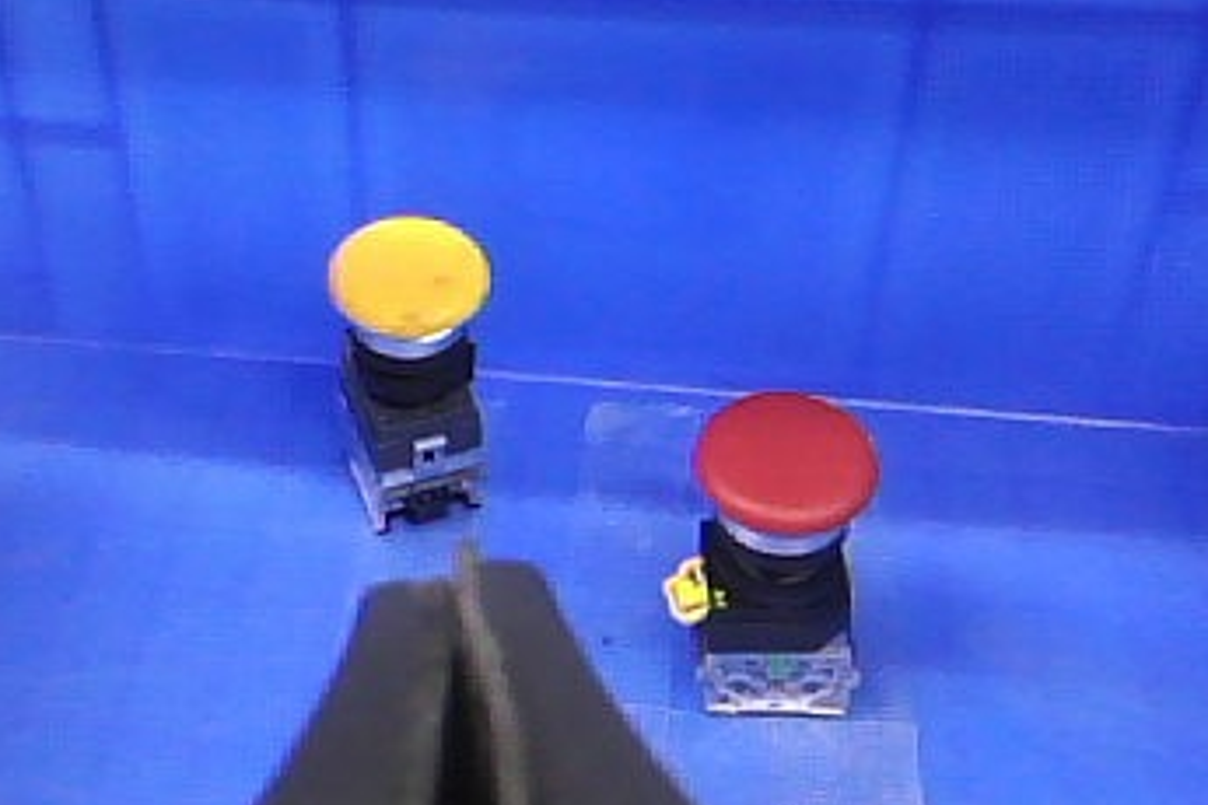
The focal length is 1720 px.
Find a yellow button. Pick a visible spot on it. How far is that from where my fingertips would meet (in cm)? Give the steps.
Where the fingertips would meet: at (467, 706), depth ≈ 11.7 cm
Yellow button: at (407, 274), depth ≈ 41.3 cm
Ahead = object depth - fingertip depth = 41.3 - 11.7 = 29.6 cm
Right of the fingertips ≈ -0.7 cm
Down from the fingertips ≈ -2.2 cm
Straight-line distance = √(ahead² + right² + down²) = √(29.6² + (-0.7)² + (-2.2)²) = 29.7 cm
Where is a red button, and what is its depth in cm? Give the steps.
Pixel: (789, 463)
Edges: (695, 463), (877, 463)
Size in the image = 877 - 695 = 182 px
Actual size ≈ 3.8 cm
Depth = focal length · actual size / size in the image = 1720 · 3.8 / 182 = 35.9 cm
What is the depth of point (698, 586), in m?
0.392
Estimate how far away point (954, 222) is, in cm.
43.9
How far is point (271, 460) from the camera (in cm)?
47.5
